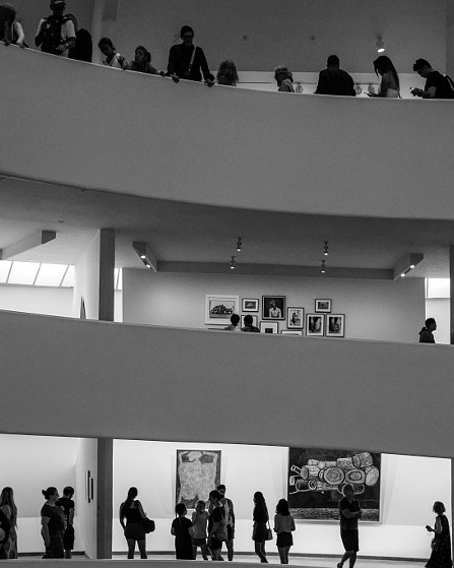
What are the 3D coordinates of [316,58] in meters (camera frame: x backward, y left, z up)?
(-19.51, -1.85, 4.61)

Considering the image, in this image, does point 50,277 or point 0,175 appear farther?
point 50,277

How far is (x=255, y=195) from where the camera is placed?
15.4 meters

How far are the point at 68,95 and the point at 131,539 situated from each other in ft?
26.1

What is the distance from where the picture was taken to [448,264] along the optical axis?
64.6 ft

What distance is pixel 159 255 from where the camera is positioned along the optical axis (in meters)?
20.6

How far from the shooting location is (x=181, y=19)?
19238 millimetres

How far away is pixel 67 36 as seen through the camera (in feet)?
49.9

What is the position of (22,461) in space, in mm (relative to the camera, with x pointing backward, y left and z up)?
(-22426, 4857, -4243)

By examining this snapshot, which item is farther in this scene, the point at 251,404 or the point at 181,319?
the point at 181,319

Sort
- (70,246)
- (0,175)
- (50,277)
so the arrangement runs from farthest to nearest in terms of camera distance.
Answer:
(50,277) → (70,246) → (0,175)

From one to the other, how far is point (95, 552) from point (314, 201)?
7207mm

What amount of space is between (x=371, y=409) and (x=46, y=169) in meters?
6.34

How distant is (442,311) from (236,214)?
8876 millimetres

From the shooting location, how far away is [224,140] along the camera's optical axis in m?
15.5

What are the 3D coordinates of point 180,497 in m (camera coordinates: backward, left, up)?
(-21.14, 1.07, -4.85)

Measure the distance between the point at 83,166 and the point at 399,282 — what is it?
9.06 meters

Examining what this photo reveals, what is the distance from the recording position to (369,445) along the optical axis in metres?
15.0

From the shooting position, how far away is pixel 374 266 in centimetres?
2084

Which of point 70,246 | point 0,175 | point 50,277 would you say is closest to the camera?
point 0,175

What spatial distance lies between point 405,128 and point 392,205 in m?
1.29

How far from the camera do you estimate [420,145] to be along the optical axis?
15.5 meters
